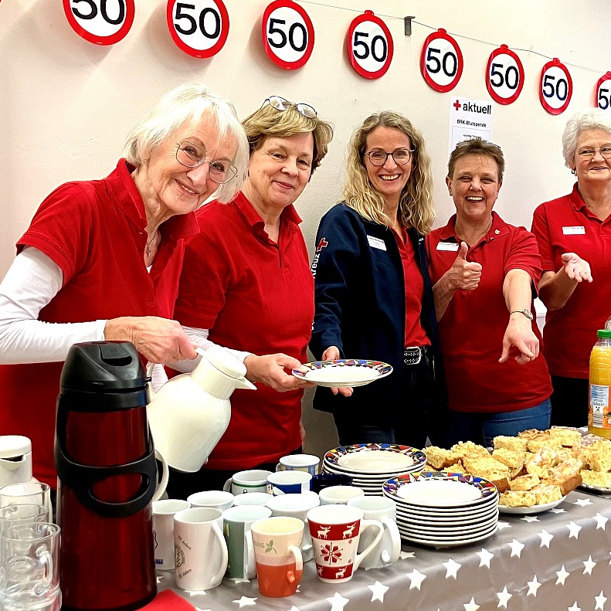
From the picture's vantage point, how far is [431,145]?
3.01 m

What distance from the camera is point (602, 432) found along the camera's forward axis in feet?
6.26

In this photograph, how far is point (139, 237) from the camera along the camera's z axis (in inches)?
61.8

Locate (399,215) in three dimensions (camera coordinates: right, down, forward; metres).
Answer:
(0.33, -0.32, 2.51)

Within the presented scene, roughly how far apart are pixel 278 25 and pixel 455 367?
53.9 inches

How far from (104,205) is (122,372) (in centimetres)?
61

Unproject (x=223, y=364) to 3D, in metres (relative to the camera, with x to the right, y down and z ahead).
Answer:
(-0.13, 0.09, 1.16)

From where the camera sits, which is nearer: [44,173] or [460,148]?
[44,173]

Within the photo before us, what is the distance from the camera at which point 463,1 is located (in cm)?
306

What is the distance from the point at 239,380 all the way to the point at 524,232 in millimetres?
1759

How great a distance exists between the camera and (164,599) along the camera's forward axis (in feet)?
3.59

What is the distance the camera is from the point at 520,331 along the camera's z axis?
6.97 feet

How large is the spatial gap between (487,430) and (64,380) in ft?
6.14

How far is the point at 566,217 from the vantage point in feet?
9.33

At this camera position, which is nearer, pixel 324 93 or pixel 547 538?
pixel 547 538

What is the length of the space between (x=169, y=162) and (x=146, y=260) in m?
0.24

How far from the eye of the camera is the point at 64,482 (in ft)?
3.38

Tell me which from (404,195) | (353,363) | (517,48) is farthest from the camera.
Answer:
(517,48)

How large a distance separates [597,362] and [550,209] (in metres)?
1.10

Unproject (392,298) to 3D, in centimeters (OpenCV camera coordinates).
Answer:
(29, -2, 235)

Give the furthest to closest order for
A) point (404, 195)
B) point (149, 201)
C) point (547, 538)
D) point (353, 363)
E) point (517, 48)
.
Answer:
1. point (517, 48)
2. point (404, 195)
3. point (353, 363)
4. point (149, 201)
5. point (547, 538)

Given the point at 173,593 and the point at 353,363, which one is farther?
the point at 353,363

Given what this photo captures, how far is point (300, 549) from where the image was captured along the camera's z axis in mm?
1136
